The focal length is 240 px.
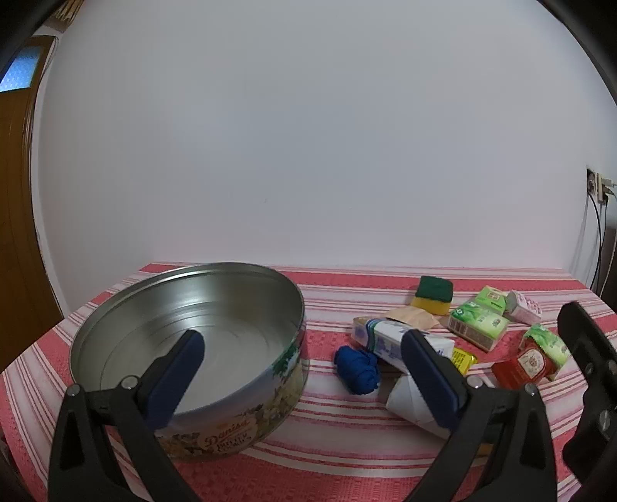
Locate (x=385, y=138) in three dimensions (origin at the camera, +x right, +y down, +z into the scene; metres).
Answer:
(0.136, -0.222, 0.353)

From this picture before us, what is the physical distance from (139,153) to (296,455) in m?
0.649

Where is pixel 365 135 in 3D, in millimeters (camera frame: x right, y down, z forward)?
(101, -228, 356)

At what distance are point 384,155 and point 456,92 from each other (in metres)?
0.207

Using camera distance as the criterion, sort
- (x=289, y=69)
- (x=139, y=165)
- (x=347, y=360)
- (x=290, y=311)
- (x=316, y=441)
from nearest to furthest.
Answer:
(x=316, y=441)
(x=347, y=360)
(x=290, y=311)
(x=289, y=69)
(x=139, y=165)

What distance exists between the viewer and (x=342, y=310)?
308mm

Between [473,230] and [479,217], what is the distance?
0.101ft

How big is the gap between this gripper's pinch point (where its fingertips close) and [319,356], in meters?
0.116

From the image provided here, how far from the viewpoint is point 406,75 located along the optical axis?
0.291m

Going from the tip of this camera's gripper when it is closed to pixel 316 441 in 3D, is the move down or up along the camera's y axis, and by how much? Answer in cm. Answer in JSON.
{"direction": "down", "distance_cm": 9.4}

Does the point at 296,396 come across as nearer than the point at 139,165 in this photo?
Yes

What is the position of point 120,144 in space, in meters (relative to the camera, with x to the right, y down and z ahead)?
(-0.494, -0.326, 0.422)

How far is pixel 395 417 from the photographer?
15.5cm

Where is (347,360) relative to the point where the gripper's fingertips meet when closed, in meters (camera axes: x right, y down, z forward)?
(0.036, 0.047, 0.067)

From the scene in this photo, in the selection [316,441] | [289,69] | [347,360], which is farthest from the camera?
[289,69]

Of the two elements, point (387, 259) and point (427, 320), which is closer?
point (427, 320)

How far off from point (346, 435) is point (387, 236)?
0.353m

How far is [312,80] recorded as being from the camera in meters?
0.327

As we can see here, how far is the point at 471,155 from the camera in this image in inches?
12.99

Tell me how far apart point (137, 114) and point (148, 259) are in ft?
1.268

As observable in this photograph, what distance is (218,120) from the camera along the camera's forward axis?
0.381 m

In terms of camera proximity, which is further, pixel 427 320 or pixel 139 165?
pixel 139 165

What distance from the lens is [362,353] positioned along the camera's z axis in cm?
20.4

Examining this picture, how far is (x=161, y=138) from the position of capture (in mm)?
407

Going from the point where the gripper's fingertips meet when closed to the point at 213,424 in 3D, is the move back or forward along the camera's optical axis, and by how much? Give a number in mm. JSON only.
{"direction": "back", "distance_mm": 30}

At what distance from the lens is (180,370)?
0.267 feet
